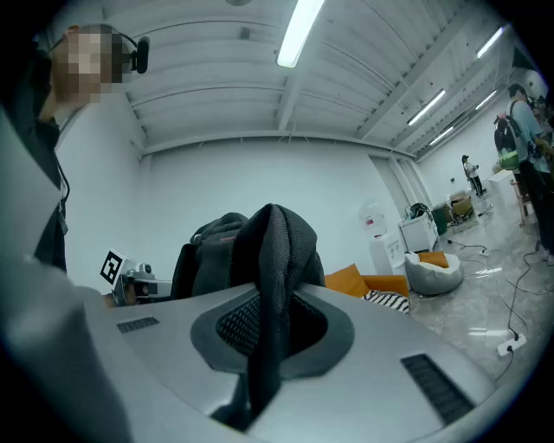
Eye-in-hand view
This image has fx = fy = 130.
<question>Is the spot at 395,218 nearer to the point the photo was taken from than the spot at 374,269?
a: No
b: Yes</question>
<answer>a: No</answer>
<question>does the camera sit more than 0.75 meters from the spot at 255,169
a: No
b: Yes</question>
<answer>b: Yes</answer>
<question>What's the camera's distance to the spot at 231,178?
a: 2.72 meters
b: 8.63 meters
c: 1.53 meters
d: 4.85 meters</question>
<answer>c: 1.53 meters</answer>
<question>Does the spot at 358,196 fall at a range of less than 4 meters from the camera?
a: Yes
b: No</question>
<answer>a: Yes</answer>
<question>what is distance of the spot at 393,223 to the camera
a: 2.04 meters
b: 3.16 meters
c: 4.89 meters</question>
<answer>a: 2.04 meters</answer>
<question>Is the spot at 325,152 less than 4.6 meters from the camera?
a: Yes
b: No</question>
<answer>a: Yes</answer>
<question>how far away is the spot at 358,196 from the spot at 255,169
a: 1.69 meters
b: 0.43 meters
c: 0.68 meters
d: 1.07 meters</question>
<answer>a: 1.69 meters</answer>
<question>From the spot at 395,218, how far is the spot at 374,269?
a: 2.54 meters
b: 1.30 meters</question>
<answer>b: 1.30 meters</answer>
